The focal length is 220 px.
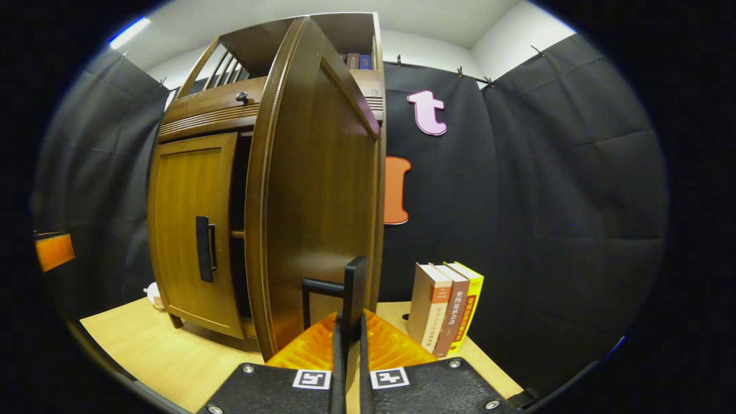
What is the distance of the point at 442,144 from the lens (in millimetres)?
1020

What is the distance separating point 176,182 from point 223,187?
162mm

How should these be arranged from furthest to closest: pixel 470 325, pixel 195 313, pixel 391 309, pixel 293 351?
pixel 470 325, pixel 391 309, pixel 195 313, pixel 293 351

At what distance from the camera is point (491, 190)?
39.58 inches

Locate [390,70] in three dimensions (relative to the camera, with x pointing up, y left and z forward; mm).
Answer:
(927, -159, 1050)

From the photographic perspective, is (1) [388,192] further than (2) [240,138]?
Yes

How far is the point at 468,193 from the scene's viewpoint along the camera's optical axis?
1.003m

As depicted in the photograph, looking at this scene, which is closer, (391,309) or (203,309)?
(203,309)

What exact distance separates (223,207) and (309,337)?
1.300 ft

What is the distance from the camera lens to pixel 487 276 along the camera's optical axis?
3.171ft

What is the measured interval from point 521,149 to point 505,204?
33.1 cm

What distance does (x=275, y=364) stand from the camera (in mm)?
64

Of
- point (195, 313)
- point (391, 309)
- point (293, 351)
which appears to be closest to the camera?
point (293, 351)

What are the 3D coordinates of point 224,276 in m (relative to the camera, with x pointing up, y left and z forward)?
(-0.170, 0.307, 0.368)

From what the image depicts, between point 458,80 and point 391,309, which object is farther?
point 458,80

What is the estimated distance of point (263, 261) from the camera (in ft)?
0.343

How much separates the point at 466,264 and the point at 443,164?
1.890 ft

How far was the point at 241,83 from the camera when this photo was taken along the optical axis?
1.264 feet

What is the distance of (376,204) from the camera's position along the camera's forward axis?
0.390 m

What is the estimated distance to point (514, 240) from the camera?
0.878 meters

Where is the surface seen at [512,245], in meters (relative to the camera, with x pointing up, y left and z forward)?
(-0.205, -0.724, 0.880)

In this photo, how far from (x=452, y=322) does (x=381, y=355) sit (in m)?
0.507

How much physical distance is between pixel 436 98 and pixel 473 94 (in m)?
0.280
